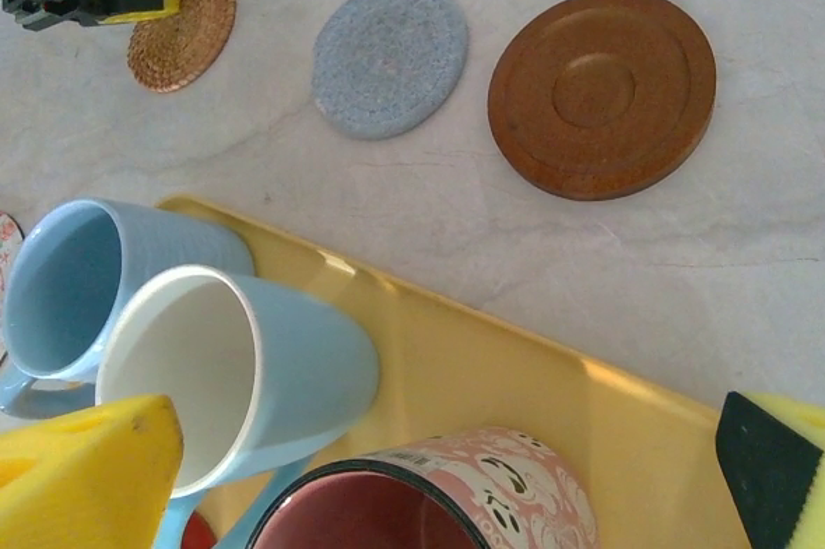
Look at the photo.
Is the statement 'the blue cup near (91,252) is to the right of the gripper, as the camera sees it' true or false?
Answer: false
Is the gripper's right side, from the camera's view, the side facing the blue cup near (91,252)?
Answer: no
